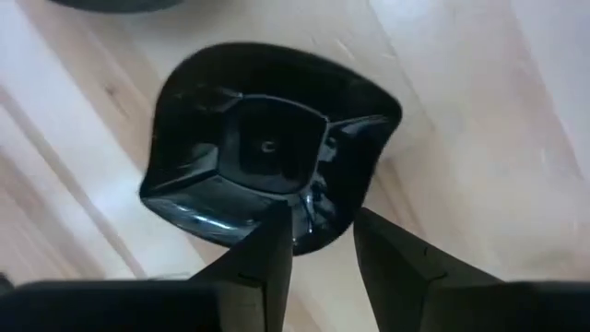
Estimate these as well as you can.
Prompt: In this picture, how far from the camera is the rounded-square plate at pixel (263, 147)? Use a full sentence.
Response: The camera depth at the rounded-square plate at pixel (263, 147) is 4.7 in.

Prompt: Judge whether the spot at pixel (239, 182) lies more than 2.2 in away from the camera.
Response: yes

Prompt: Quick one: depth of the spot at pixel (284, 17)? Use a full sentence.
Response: From where the picture was taken, the spot at pixel (284, 17) is about 5.2 in away.

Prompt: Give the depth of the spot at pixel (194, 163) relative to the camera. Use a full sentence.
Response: The camera's distance to the spot at pixel (194, 163) comes out to 4.9 in.

